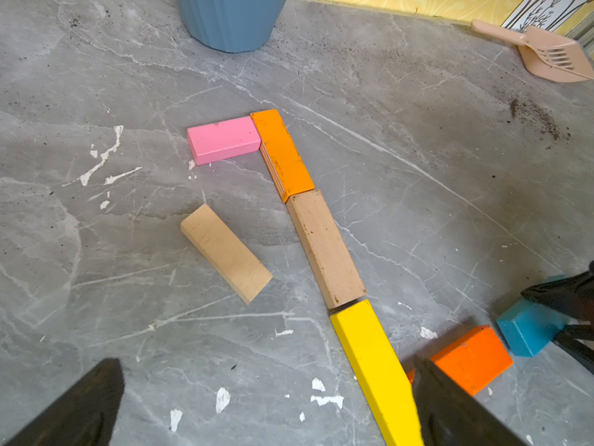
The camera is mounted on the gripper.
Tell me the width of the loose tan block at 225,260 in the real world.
2.7 cm.
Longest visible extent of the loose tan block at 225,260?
7.4 cm.
